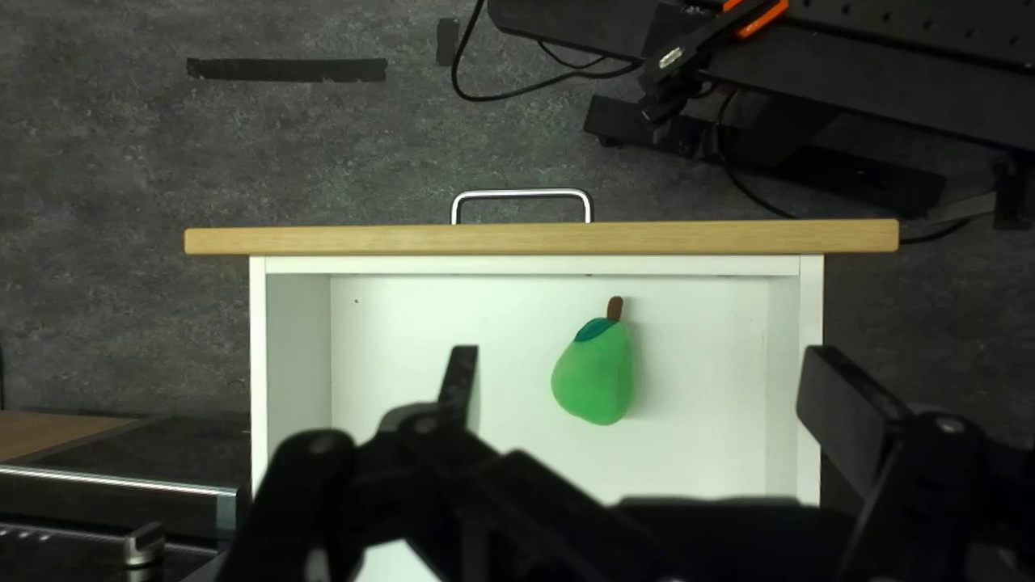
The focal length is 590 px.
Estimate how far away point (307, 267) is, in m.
0.43
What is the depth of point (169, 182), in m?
1.40
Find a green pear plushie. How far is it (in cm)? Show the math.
Pixel: (594, 375)
Endpoints: (590, 320), (594, 423)
Span in the image = sqrt((594 - 590)^2 + (423 - 320)^2) = 103 px
True span ≈ 7.2 cm
Distance = focal length * true span / span in the image = 590 * 7.2 / 103 = 41.2 cm
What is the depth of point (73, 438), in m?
1.21
